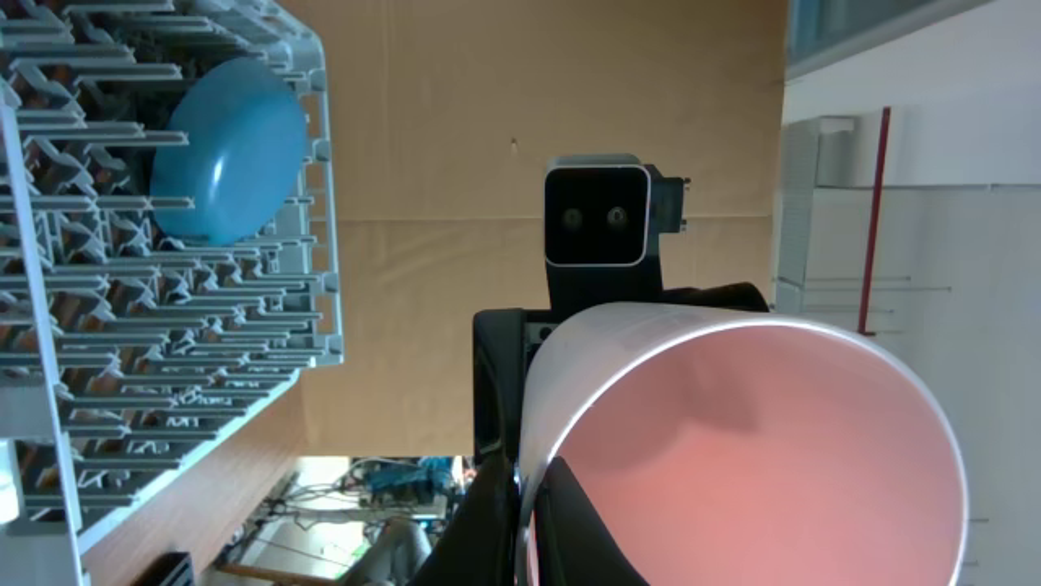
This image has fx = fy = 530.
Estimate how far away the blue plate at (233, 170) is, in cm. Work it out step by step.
Actual span ≈ 18.3 cm
Edge pixels: (196, 243), (266, 68)
Span in pixels = √((266 - 196)² + (243 - 68)²) = 188 px
Depth = focal length · actual span / span in pixels = 530 · 18.3 / 188 = 51.6 cm
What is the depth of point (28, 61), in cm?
37.5
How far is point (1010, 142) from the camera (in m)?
2.273
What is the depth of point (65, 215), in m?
0.405
